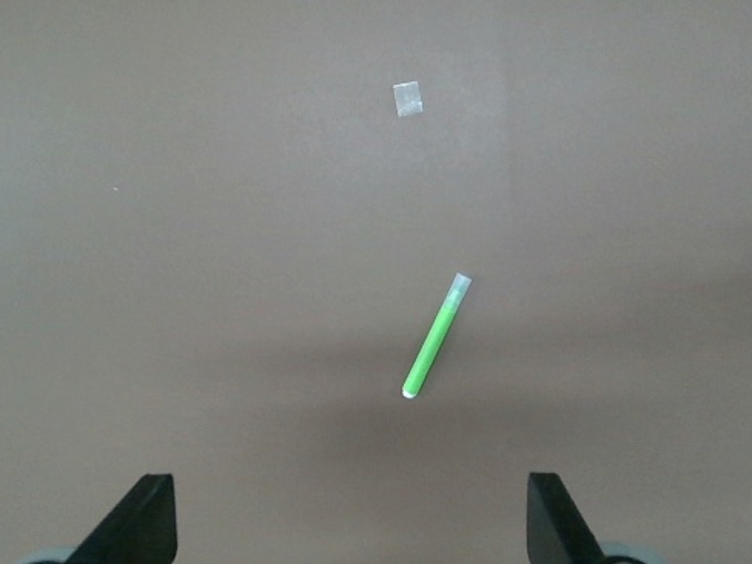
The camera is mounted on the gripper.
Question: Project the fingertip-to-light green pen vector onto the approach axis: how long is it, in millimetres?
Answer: About 407 mm.

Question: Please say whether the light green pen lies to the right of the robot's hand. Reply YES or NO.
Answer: YES.

